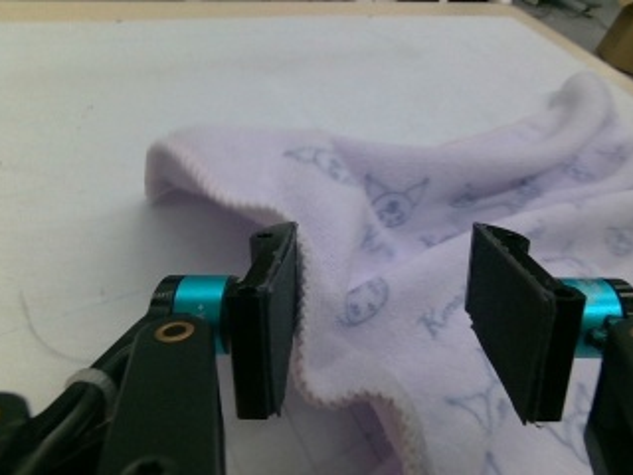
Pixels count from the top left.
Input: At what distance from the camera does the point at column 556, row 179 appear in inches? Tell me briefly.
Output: Looks like 9.2 inches.
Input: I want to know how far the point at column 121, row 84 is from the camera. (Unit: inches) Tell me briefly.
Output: Roughly 9.4 inches from the viewpoint.
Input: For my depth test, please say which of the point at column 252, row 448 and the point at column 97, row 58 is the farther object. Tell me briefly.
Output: Farther: the point at column 97, row 58
